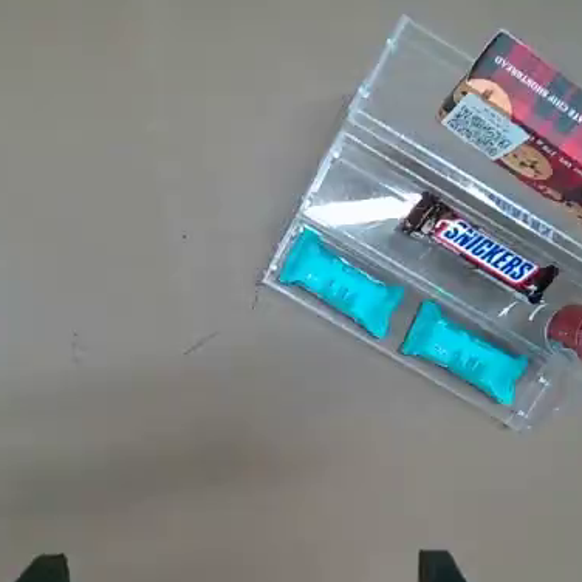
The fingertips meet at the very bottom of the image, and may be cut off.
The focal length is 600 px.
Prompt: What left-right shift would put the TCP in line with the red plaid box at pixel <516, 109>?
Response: Right by 15.7 cm

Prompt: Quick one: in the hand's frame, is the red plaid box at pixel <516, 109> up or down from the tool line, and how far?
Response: Up by 17.8 cm

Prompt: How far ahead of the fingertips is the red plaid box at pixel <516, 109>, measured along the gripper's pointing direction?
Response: 24.6 cm

